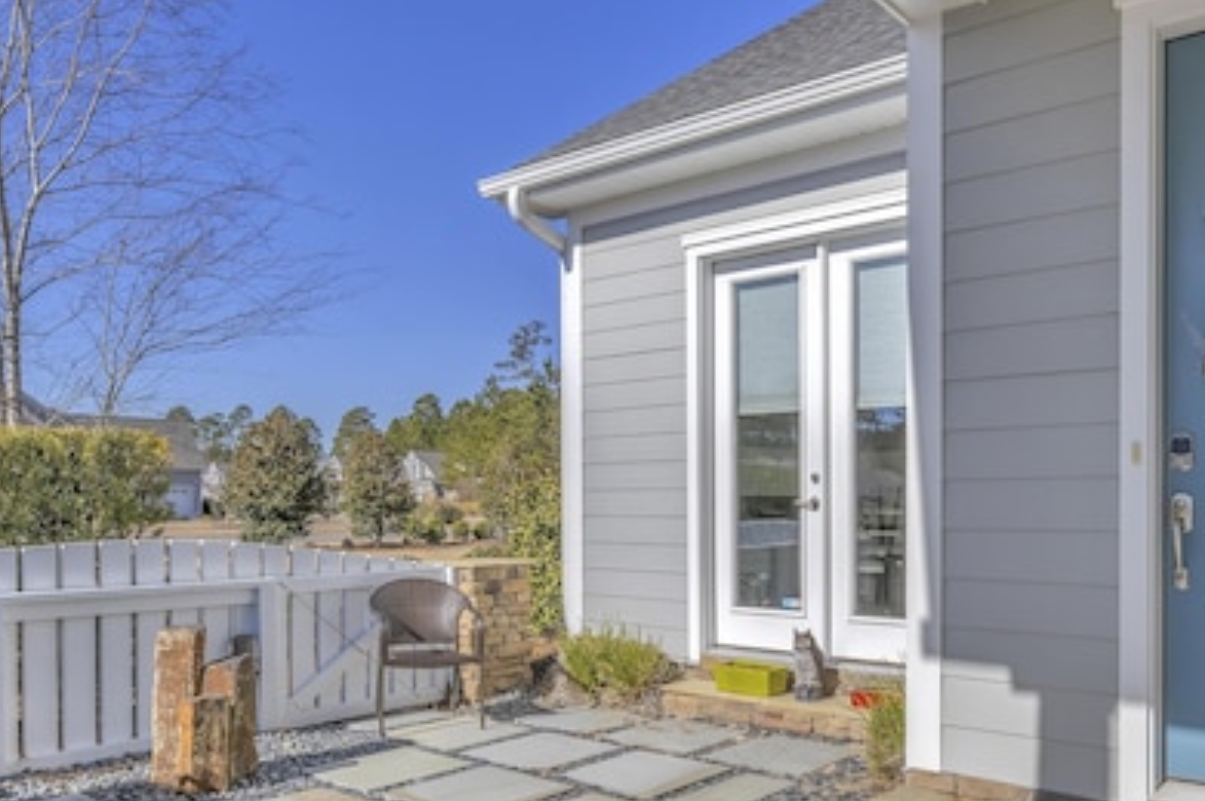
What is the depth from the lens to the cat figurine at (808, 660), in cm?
468.4
